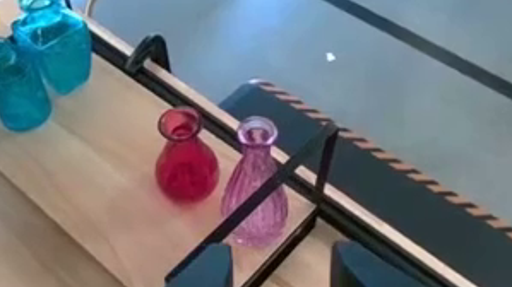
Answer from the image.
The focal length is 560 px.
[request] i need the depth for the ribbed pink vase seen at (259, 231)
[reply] I'd say 21.8 in.
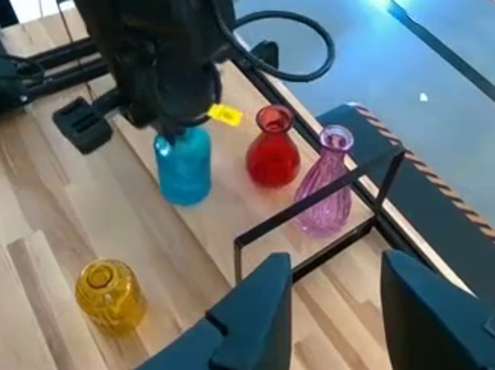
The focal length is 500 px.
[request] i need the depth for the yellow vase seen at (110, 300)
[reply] I'd say 19.3 in.
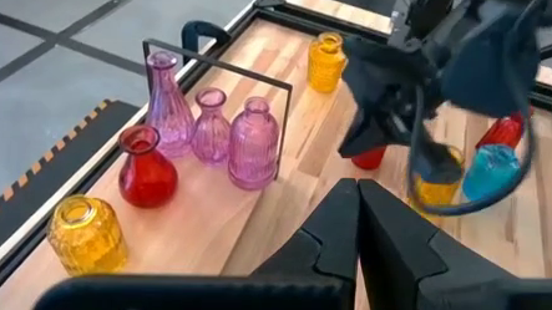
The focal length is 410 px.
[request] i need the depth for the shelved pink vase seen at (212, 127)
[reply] I'd say 20.2 in.
